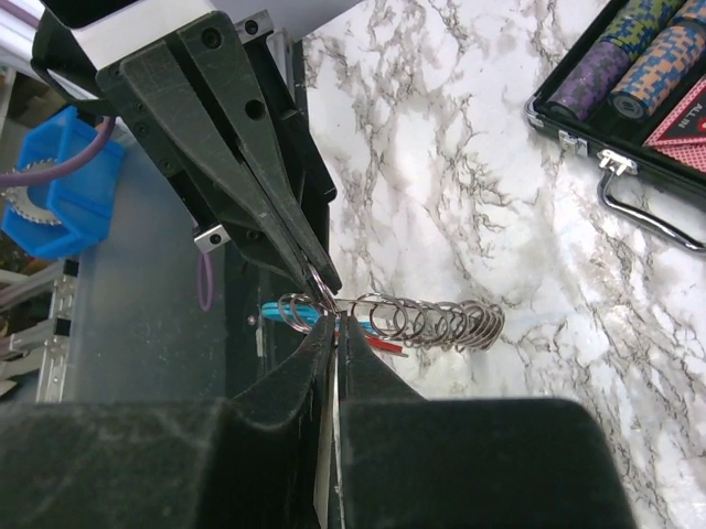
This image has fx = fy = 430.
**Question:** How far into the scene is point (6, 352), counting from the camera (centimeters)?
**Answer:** 83.0 cm from the camera.

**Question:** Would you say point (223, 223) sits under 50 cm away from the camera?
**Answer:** Yes

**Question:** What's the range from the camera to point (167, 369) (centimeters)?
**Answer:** Its depth is about 61.3 cm.

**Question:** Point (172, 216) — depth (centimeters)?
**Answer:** 70.9 cm or so.

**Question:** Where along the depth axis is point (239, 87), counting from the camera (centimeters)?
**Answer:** Around 17.6 cm.

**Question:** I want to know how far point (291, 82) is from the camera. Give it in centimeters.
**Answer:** Estimated at 65.7 cm.

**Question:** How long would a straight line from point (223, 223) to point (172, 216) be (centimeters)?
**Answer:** I'd say 55.3 cm.

